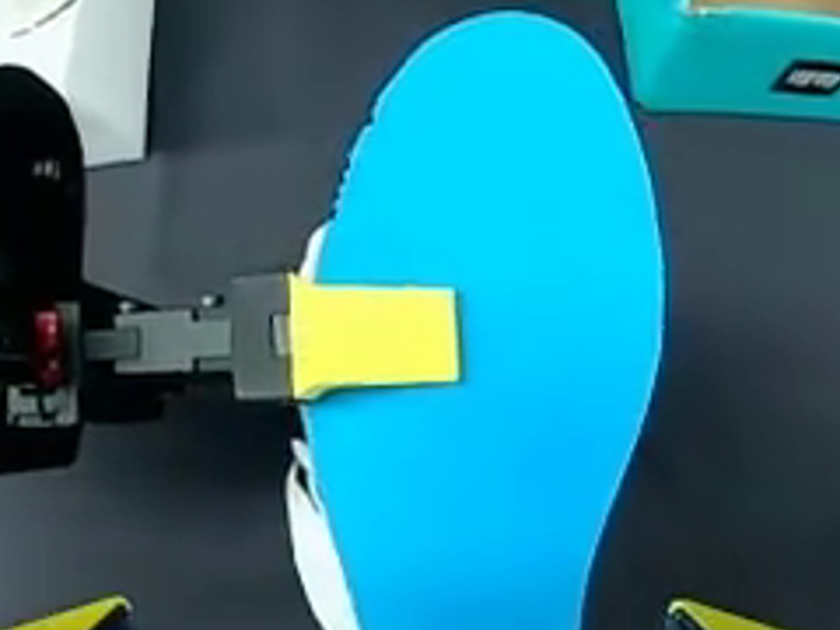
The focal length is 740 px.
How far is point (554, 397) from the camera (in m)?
0.17
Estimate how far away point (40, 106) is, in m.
0.19
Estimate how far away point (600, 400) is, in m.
0.17
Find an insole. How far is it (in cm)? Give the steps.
Pixel: (495, 183)
Edges: (311, 435), (629, 457)
Apparent span = sqrt((629 - 311)^2 + (457 - 435)^2) = 319 px
Real span ≈ 7.8 cm
Depth = focal length * real span / apparent span = 740 * 7.8 / 319 = 18.1 cm
